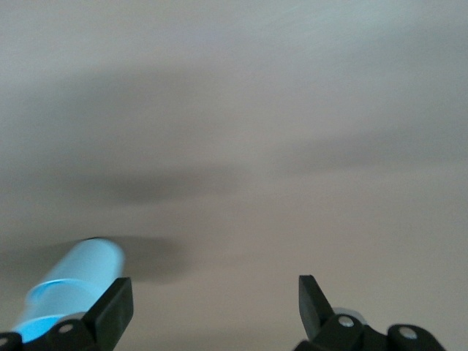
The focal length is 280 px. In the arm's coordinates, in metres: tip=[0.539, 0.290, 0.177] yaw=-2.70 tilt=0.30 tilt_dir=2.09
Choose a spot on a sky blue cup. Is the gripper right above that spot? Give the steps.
Sky blue cup: pixel (83, 274)
Where the gripper would land: (220, 165)
Error right in the picture ≈ -0.147 m
Error up in the picture ≈ -0.093 m
Picture right, in the arm's axes = (cos(yaw), sin(yaw)) = (cos(-2.70), sin(-2.70)) = (-0.904, -0.427)
Picture up, in the arm's axes = (-sin(yaw), cos(yaw)) = (0.427, -0.904)
Move = error right × picture right + error up × picture up = -0.147 × (-0.904, -0.427) + (-0.093) × (0.427, -0.904) = (0.093, 0.147) m
Goal = tip + move = (0.539, 0.290) + (0.093, 0.147) = (0.632, 0.437) m
Length of the move = √(0.093² + 0.147²) = 0.174 m
Lined up (within 0.02 m)? 0.174 ≥ 0.02, so no
